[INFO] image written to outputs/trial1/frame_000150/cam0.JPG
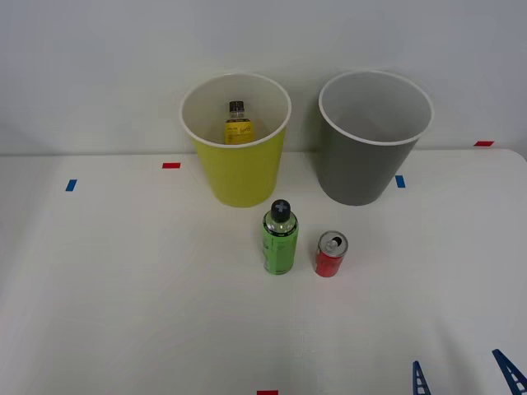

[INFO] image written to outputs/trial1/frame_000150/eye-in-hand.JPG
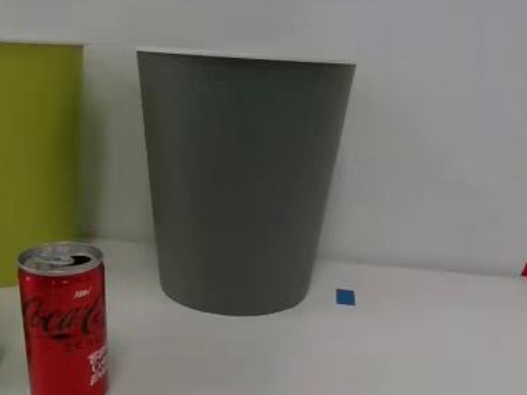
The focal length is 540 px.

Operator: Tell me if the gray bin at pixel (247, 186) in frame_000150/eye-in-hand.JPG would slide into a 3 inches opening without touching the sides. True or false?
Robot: False.
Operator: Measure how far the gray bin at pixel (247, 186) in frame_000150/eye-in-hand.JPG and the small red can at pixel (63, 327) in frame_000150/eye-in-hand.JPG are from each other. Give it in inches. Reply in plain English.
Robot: About 7.9 inches apart.
